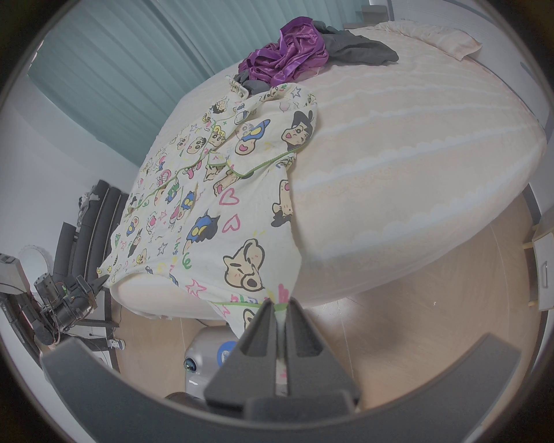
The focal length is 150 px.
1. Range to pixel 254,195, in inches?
roughly 6 inches
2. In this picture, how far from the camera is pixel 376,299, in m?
roughly 0.42 meters
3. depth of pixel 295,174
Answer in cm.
roughly 17 centimeters
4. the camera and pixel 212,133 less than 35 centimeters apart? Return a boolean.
true
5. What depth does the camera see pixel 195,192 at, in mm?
roughly 209 millimeters
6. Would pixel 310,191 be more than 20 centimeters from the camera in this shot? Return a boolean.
false
